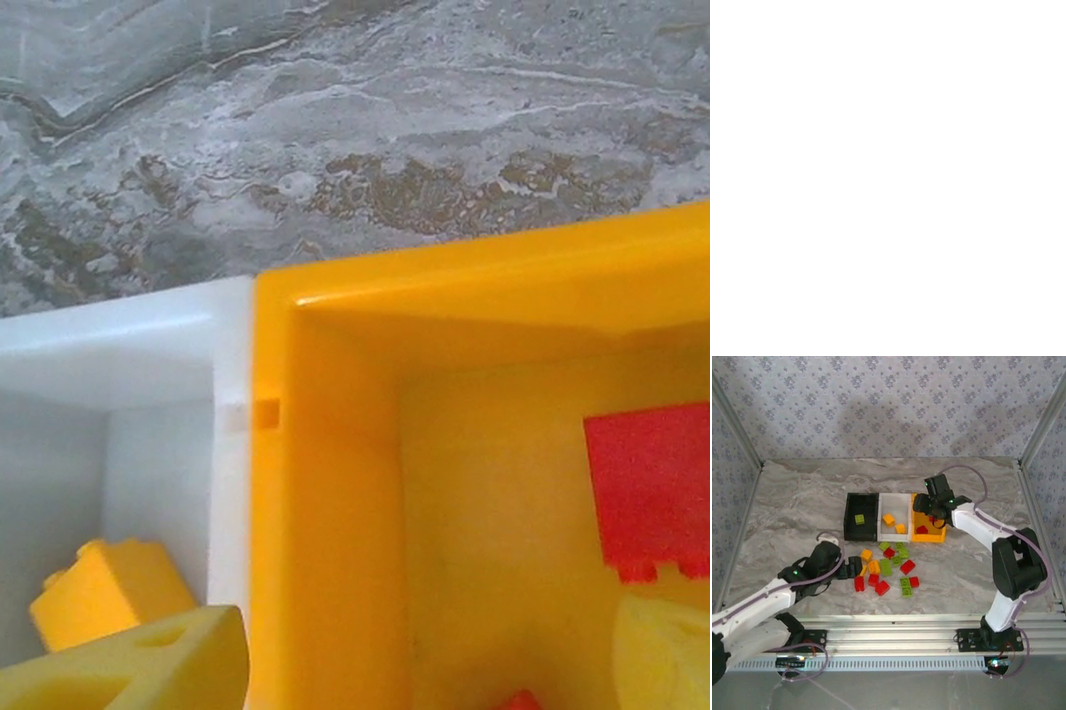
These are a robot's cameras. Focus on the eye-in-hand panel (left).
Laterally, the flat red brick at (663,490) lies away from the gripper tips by 0.059m to the right.
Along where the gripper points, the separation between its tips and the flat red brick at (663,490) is 0.062m.
